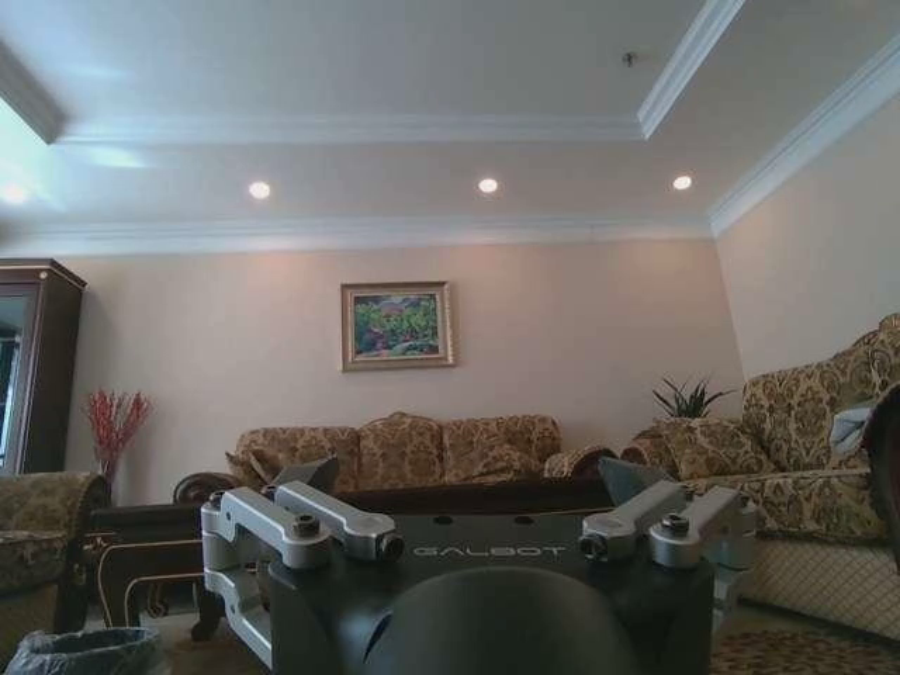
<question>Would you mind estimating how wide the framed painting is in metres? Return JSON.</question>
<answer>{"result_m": 0.74}</answer>
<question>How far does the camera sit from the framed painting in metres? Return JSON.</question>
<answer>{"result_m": 3.74}</answer>
